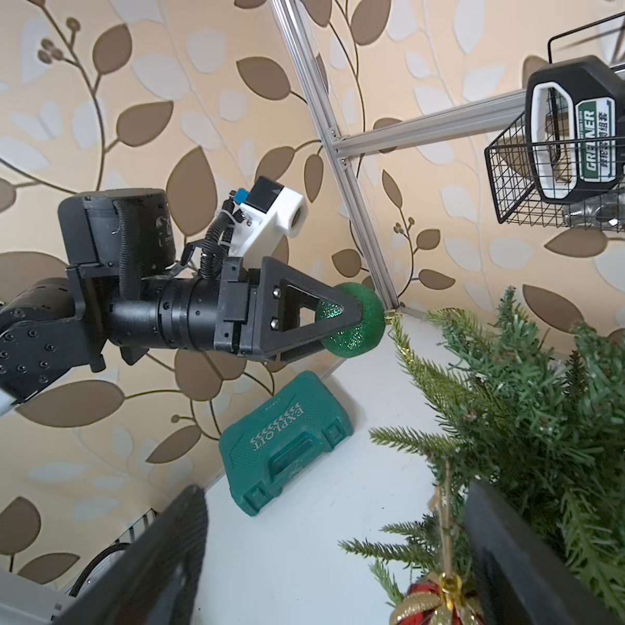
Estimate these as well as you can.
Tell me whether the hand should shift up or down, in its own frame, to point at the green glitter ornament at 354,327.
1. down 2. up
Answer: 1.
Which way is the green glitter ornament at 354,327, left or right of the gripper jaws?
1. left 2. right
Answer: 2.
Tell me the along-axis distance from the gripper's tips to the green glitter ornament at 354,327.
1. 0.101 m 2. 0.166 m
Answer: 2.
